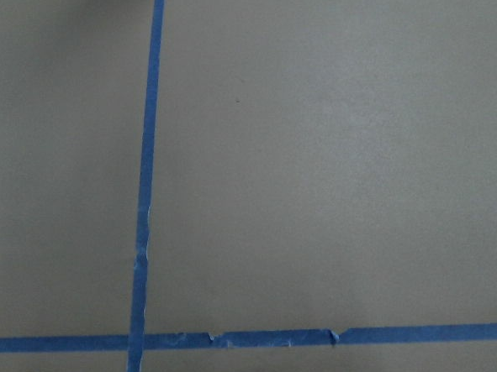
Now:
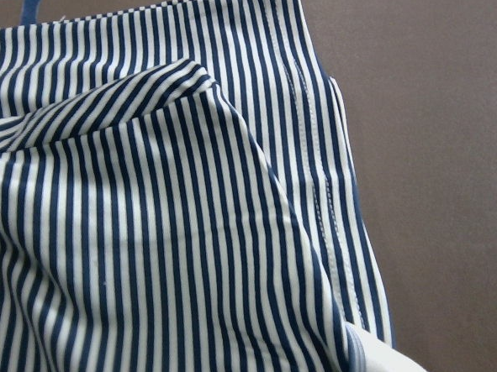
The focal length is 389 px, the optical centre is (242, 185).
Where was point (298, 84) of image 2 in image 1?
out of view
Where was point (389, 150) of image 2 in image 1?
out of view
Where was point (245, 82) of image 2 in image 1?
out of view
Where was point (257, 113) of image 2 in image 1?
out of view
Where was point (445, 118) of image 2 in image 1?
out of view
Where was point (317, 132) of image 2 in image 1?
out of view
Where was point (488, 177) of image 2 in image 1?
out of view
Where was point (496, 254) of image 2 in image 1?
out of view
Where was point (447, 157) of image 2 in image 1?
out of view
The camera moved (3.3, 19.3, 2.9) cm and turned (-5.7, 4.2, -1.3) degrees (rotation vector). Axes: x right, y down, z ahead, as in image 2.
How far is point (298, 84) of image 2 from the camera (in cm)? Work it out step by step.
Same point in image 1: out of view, so can't triangulate
Estimated depth ≈ 20.2 cm
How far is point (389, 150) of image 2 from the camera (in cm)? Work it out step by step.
Same point in image 1: out of view, so can't triangulate
Estimated depth ≈ 20.0 cm
